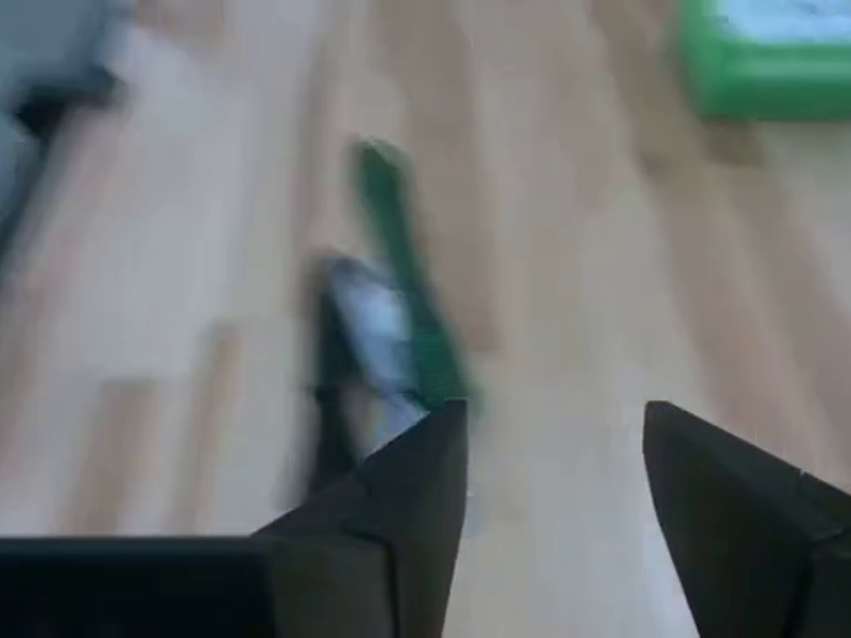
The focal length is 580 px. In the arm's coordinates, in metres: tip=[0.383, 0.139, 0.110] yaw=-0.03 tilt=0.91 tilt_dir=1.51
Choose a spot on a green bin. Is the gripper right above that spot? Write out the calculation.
Green bin: pixel (807, 80)
Going straight down, the gripper lands at: (515, 548)
Gap right in the image ≈ 0.168 m
Gap up in the image ≈ 0.251 m
Image right, in the arm's axes = (cos(yaw), sin(yaw)) = (cos(-0.03), sin(-0.03)) = (1.000, -0.030)
Image up, in the arm's axes = (-sin(yaw), cos(yaw)) = (0.030, 1.000)
Move = gap right * image right + gap up * image up = 0.168 * (1.000, -0.030) + 0.251 * (0.030, 1.000) = (0.176, 0.246) m
Goal = tip + move = (0.383, 0.139) + (0.176, 0.246) = (0.559, 0.385) m
Length of the move = sqrt(0.176^2 + 0.246^2) = 0.302 m
Lined up (within 0.02 m)? 0.302 >= 0.02, so no
